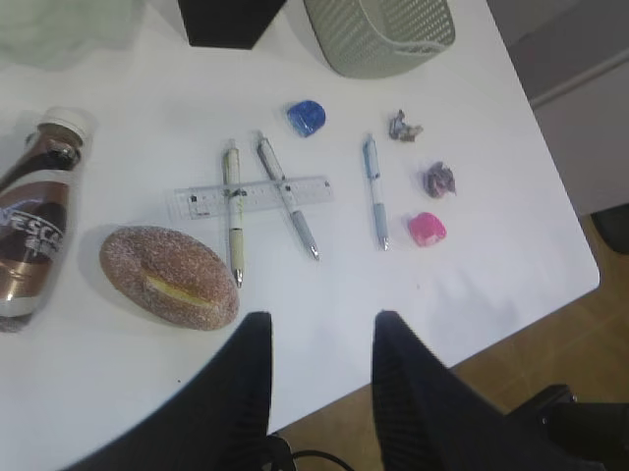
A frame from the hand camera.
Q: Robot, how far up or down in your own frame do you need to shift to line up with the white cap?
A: up 0.5 inches
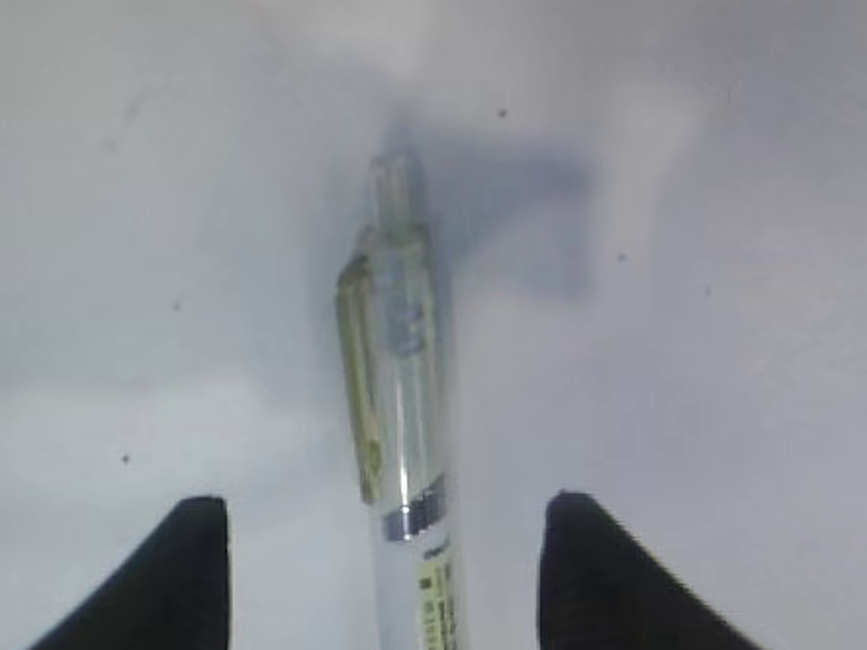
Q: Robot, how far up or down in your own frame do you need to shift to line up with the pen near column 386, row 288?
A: up 0.9 inches
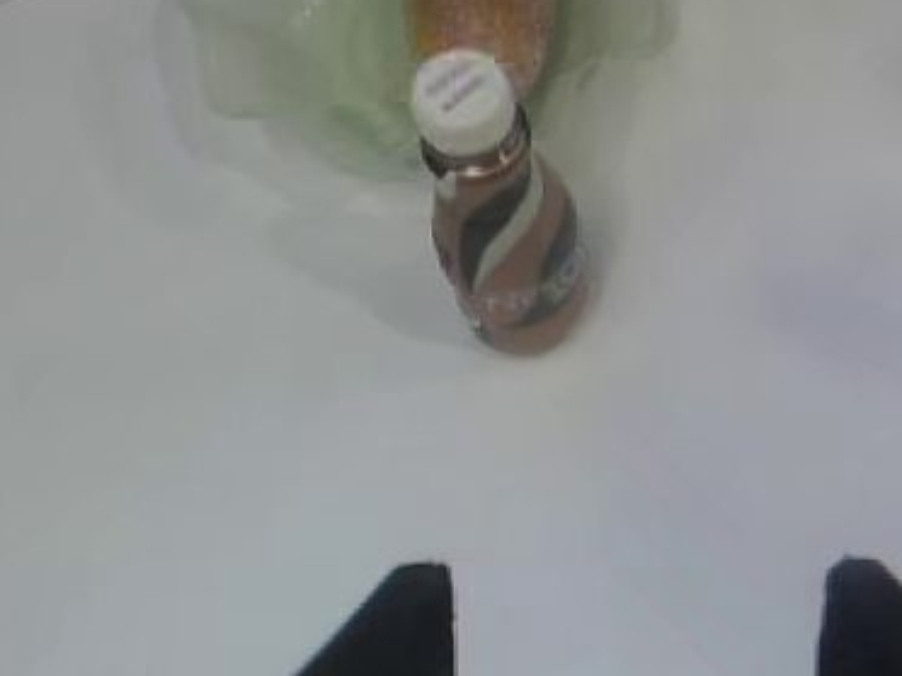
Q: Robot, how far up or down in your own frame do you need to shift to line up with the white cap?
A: up 0.2 inches
